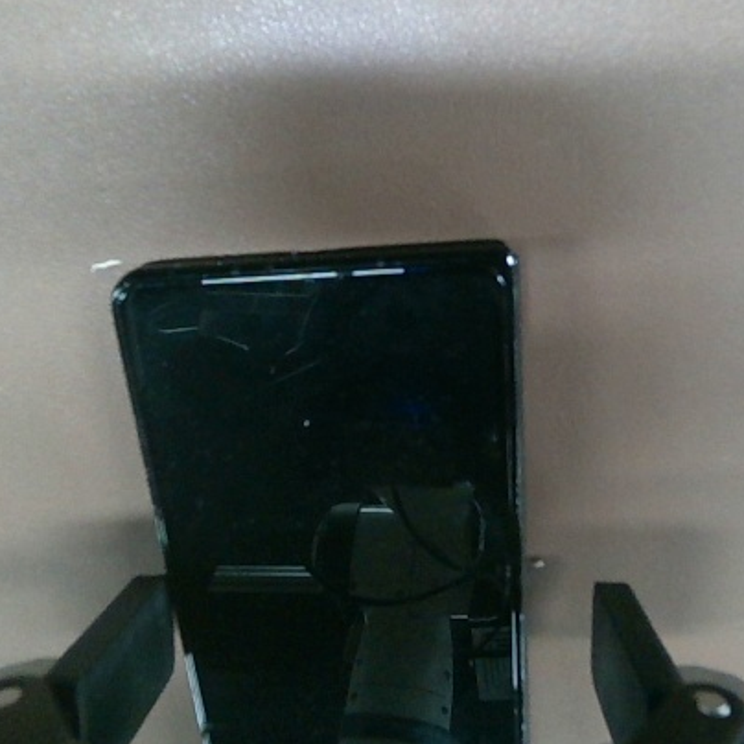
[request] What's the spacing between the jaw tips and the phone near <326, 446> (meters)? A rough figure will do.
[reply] About 0.05 m.
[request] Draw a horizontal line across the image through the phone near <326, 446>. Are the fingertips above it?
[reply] No.
